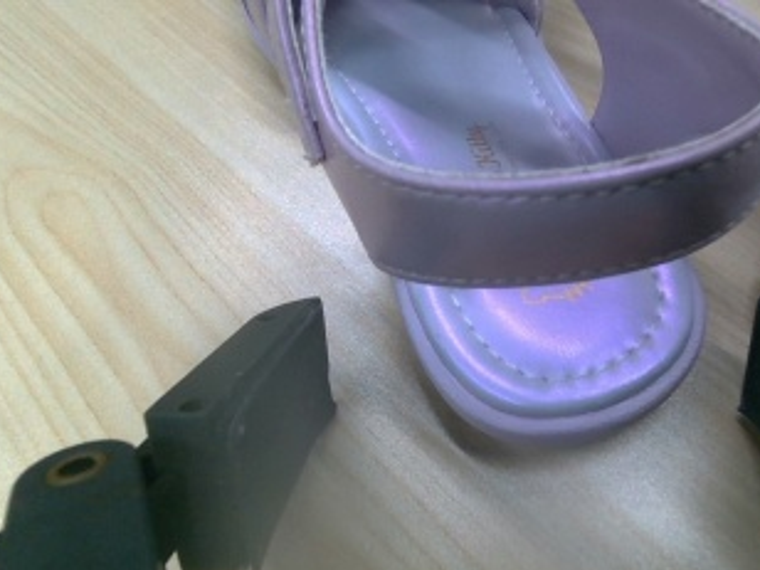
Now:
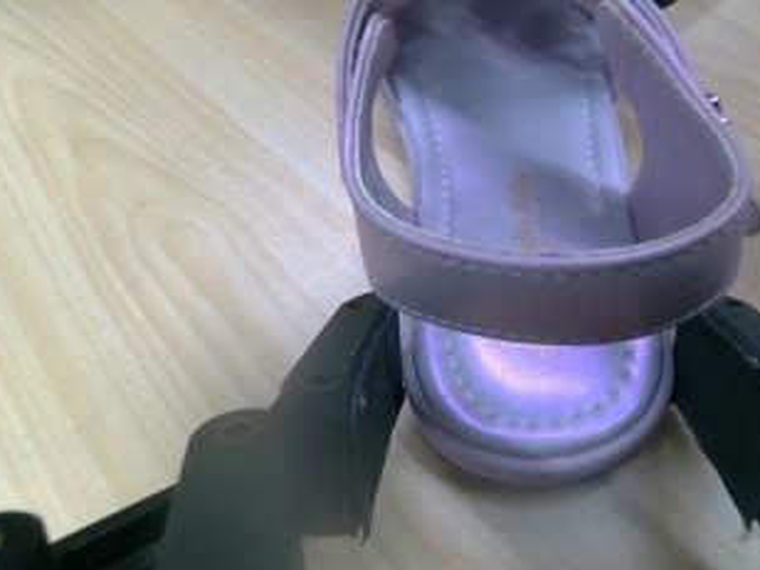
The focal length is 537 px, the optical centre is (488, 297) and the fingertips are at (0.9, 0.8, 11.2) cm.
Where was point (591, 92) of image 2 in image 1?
[512, 30]
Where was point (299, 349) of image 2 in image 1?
[187, 330]
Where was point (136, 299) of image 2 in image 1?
[5, 276]
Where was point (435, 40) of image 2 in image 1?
out of view
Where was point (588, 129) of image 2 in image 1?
[524, 68]
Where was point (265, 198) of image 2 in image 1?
[158, 164]
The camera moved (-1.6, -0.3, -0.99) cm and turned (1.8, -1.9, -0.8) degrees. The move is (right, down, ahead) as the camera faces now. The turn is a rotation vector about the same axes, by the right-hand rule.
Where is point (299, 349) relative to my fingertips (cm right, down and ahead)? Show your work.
In image 1: (187, 330)
Lens distortion: small
Without the rotation = (187, 330) rotated by (-1.8, 1.9, 0.8) degrees = (209, 342)
Parallax in x = 209 − 299 = -90 px
Pixels from centre = 209 − 488 = -279 px
Depth = (focal length × move right − pixels from centre × move ahead) / parallax = (537 × (-1.6) − (-279) × (-0.99)) / (-90) = (-859.2 − 276.21) / (-90) = -1135.41 / (-90) = 12.6 cm
Right of the camera = (x − centre x) × depth / focal length = (299 − 488) × 12.6 / 537 = -4.4 cm
Down from the camera = (y − centre y) × depth / focal length = (349 − 297) × 12.6 / 537 = 1.2 cm
From the fingertips = (right, down, depth) − fingertips = (-4.4, 1.2, 12.6) − (0.9, 0.8, 11.2) = (-5.3, 0.4, 1.4) cm
Between the fingers? no
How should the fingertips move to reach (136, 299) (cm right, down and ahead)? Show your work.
In image 1: (5, 276)
Lens distortion: small
Without the rotation = (5, 276) rotated by (-1.8, 1.9, 0.8) degrees = (37, 287)
Parallax in x = 37 − 136 = -99 px
Pixels from centre = 37 − 488 = -451 px
Depth = (focal length × move right − pixels from centre × move ahead) / parallax = (537 × (-1.6) − (-451) × (-0.99)) / (-99) = (-859.2 − 446.49) / (-99) = -1305.69 / (-99) = 13.2 cm
Right of the camera = (x − centre x) × depth / focal length = (136 − 488) × 13.2 / 537 = -8.7 cm
Down from the camera = (y − centre y) × depth / focal length = (299 − 297) × 13.2 / 537 = 0.0 cm
From the fingertips = (right, down, depth) − fingertips = (-8.7, 0.0, 13.2) − (0.9, 0.8, 11.2) = (-9.6, -0.8, 2.0) cm
Between the fingers? no
